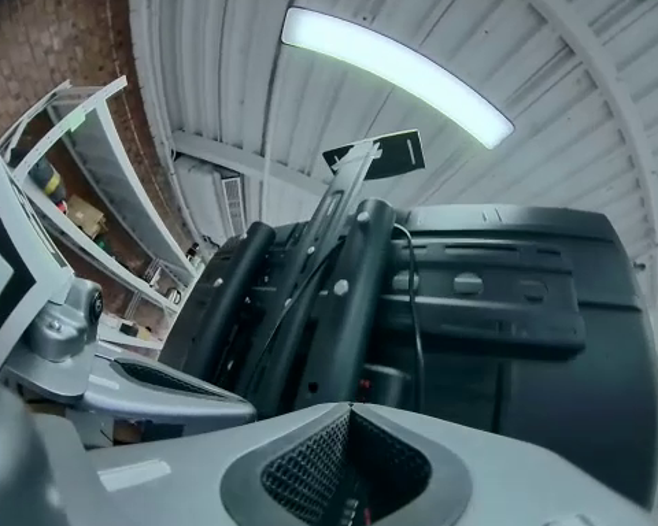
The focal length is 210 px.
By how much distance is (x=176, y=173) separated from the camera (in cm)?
189.3

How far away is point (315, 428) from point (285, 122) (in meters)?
1.968

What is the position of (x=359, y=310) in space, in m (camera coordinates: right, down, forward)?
(0.026, 0.040, 0.172)

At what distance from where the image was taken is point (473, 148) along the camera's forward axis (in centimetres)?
121.9

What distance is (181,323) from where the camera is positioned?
22.85 inches

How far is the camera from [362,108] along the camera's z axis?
1316mm

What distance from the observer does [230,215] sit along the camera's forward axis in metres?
2.387

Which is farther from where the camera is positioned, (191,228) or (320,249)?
(191,228)

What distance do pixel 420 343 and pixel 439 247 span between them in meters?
0.116

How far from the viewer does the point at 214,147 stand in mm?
1829

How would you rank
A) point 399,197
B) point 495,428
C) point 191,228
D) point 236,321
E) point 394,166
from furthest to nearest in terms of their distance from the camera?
1. point 191,228
2. point 399,197
3. point 394,166
4. point 236,321
5. point 495,428

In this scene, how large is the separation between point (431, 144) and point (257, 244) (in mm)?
1557

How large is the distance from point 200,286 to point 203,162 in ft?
6.093

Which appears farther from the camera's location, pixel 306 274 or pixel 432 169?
pixel 432 169

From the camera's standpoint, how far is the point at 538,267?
0.154 metres

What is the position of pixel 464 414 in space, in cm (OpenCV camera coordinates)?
(14.9, 16.4, 16.3)

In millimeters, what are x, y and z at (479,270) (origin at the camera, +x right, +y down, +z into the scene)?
(155, 3, 185)

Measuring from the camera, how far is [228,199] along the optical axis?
2135 millimetres

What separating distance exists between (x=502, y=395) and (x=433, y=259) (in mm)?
178

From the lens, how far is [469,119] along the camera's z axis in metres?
0.842

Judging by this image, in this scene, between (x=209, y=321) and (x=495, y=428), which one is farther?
(x=209, y=321)

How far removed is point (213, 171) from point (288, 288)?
7.025 ft

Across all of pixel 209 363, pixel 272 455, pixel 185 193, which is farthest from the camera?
pixel 185 193
